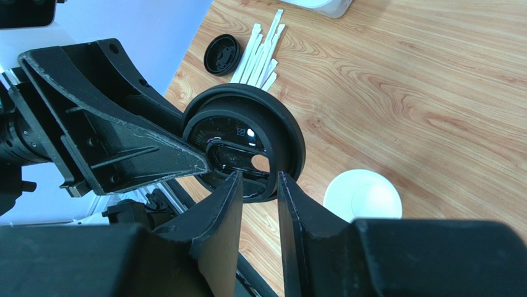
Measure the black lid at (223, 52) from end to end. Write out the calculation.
Actual size: about 8.7 cm
Edges: (213, 74), (232, 36)
Size in the image = sqrt((232 - 213)^2 + (74 - 36)^2) = 42 px
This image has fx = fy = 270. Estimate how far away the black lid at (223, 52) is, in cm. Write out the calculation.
Depth = focal length * actual size / size in the image = 270 * 8.7 / 42 = 55.9 cm
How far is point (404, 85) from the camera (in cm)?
38.9
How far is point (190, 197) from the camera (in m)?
0.589
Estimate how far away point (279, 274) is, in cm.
44.8
